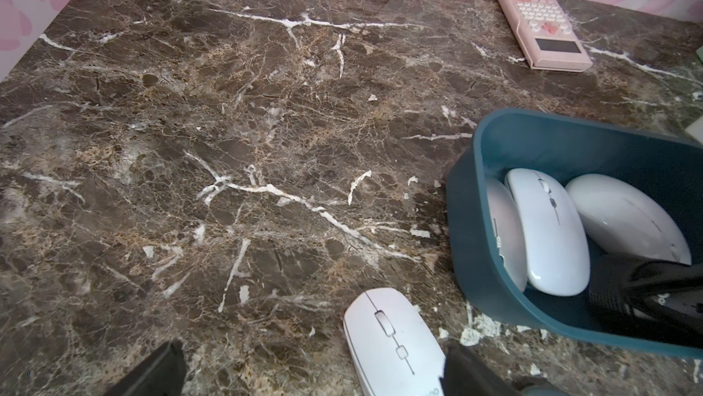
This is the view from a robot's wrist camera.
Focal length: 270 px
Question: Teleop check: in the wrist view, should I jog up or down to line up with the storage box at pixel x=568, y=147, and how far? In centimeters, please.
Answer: up by 1.8 centimetres

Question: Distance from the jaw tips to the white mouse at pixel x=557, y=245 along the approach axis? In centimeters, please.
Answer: 11.9 centimetres

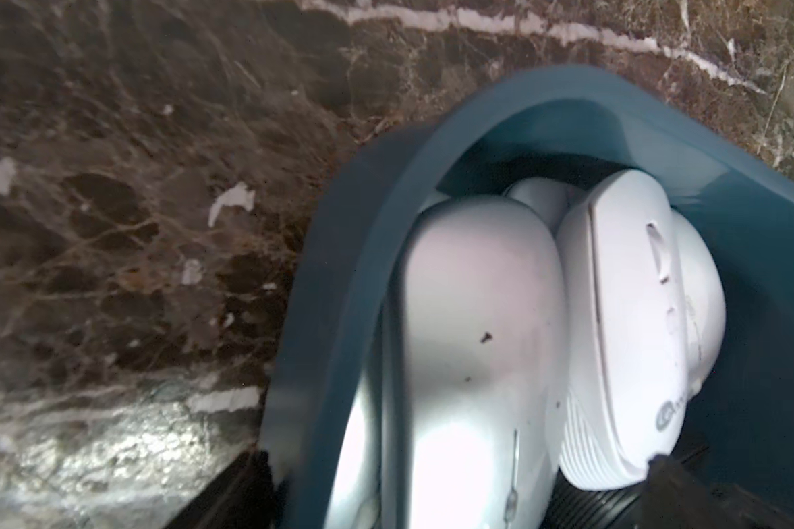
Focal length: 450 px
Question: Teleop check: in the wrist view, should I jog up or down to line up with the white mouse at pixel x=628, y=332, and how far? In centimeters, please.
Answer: up by 0.6 centimetres

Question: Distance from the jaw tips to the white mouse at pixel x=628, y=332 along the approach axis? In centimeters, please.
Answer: 3.6 centimetres

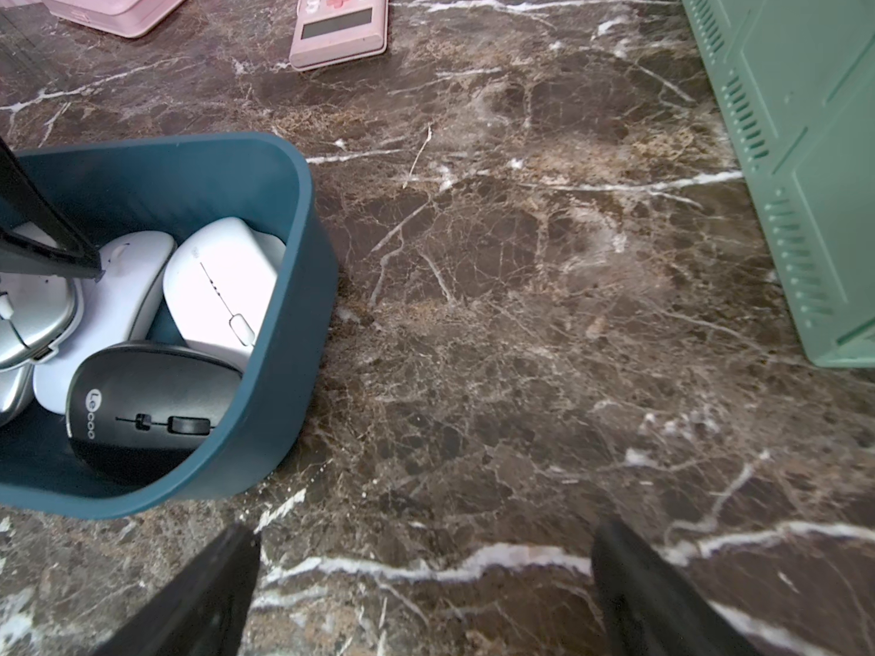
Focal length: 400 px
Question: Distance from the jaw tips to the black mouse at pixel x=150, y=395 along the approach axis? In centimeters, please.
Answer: 7.6 centimetres

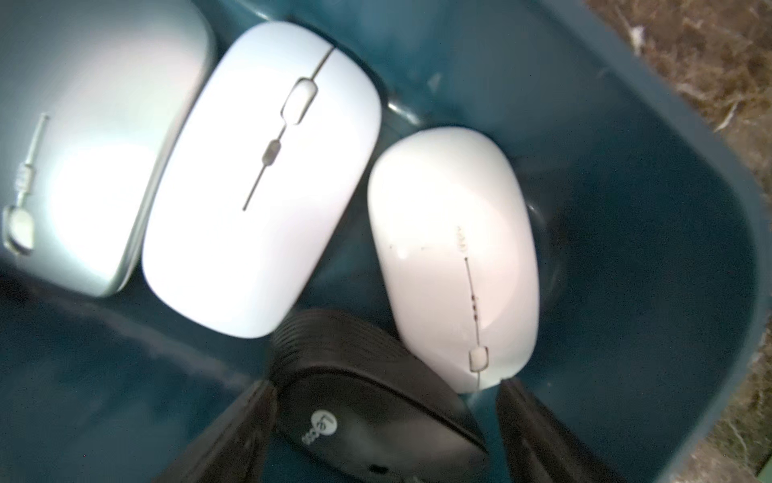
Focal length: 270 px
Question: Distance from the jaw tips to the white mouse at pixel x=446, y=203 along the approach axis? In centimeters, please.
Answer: 2.7 centimetres

